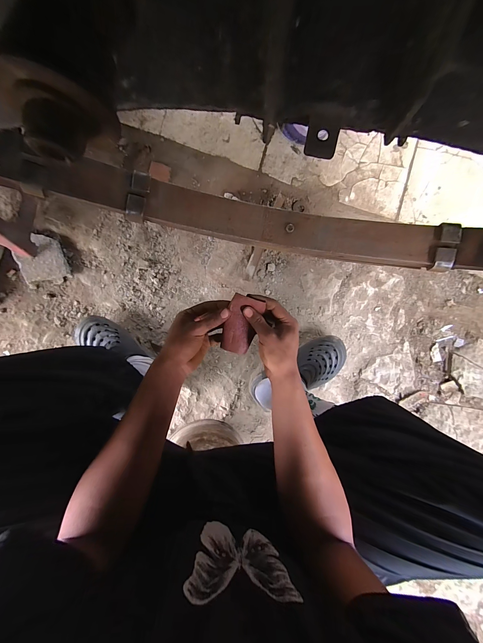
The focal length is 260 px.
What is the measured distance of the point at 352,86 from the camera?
0.459 feet

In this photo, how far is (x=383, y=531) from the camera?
15.09 inches

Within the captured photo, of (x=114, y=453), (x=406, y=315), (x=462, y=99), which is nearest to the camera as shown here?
(x=462, y=99)

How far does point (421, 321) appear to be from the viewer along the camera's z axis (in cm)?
76.3

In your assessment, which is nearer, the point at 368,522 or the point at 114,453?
the point at 114,453

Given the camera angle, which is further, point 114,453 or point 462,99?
point 114,453

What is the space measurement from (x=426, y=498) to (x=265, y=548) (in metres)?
0.23

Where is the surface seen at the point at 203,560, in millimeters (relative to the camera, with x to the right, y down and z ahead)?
(-38, 235, 259)

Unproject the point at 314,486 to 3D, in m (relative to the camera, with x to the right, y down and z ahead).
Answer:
(0.102, 0.230, 0.368)

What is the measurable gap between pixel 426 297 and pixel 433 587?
2.726 feet

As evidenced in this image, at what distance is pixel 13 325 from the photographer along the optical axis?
665 millimetres

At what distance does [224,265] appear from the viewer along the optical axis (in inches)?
26.43

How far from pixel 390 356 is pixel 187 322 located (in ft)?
1.95

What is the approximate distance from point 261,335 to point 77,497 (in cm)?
31.7

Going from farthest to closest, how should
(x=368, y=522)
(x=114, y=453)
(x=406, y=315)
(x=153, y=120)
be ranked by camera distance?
(x=406, y=315) > (x=153, y=120) > (x=368, y=522) > (x=114, y=453)

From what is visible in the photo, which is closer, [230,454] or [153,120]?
[230,454]

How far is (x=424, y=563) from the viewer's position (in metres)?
0.36

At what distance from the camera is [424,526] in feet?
1.16

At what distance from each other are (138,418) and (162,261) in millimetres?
422

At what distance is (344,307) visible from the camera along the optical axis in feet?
2.32

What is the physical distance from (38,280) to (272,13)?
0.72 meters

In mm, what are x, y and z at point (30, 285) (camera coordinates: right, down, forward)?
(-518, -90, 647)

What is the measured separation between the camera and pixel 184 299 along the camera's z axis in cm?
68.2
